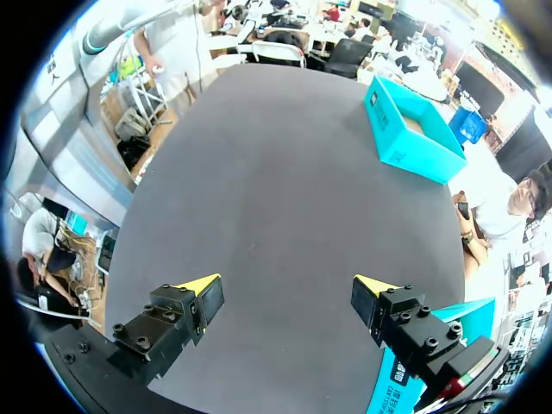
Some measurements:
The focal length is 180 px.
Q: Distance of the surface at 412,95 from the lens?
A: 0.502 metres.
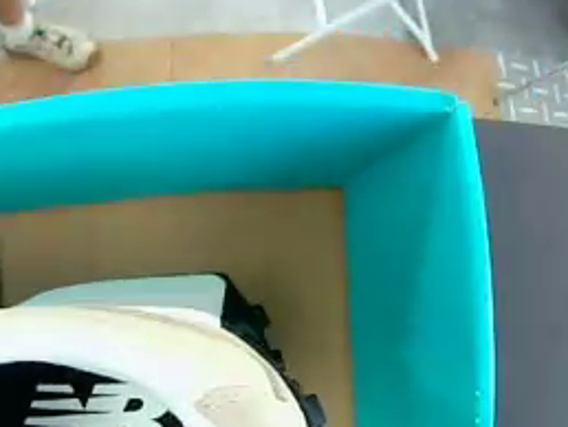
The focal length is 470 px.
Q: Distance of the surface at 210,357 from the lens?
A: 0.094 metres.
